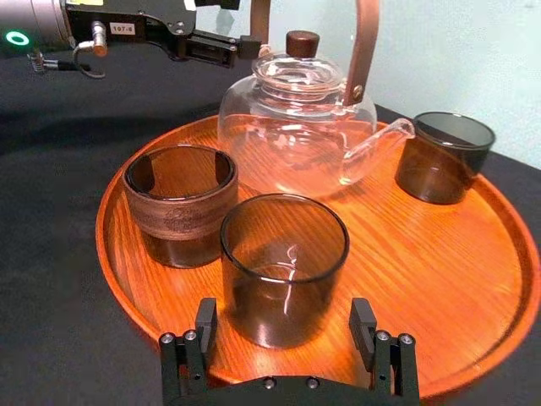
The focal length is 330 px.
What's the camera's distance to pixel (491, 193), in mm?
292 mm

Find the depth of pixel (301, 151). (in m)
0.255 m

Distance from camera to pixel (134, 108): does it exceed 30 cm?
yep

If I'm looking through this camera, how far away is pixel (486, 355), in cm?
17.5 cm

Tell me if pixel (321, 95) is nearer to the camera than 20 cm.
nope

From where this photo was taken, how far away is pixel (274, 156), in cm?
26.1 cm

